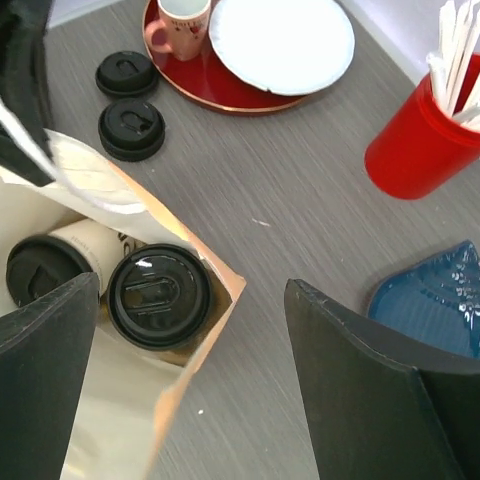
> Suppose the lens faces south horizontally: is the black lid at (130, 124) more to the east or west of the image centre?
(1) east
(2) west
1
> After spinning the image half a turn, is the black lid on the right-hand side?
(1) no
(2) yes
2
